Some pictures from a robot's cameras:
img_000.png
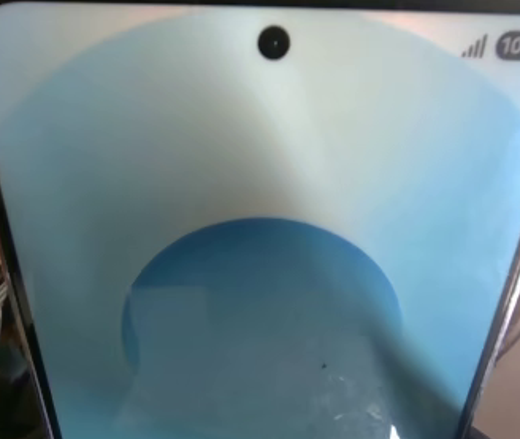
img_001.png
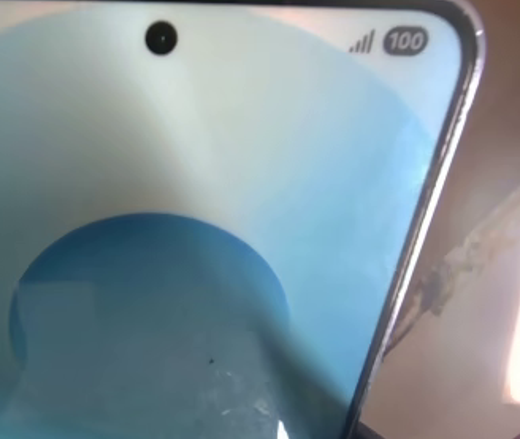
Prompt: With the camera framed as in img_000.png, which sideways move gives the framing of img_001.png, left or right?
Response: Right

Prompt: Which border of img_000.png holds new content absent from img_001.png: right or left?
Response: Left

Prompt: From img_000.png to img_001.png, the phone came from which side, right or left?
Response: Right

